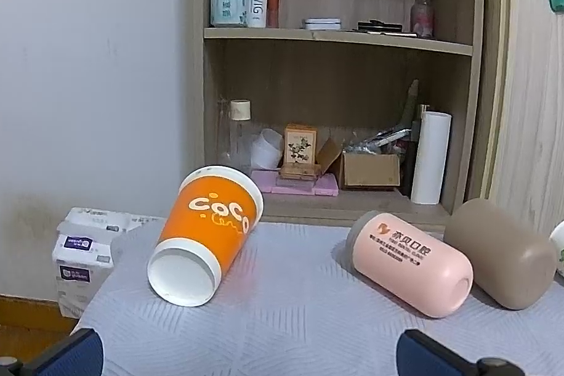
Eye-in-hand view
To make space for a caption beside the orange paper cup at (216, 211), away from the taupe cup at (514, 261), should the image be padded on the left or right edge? left
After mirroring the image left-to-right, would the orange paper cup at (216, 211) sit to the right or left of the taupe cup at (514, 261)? right
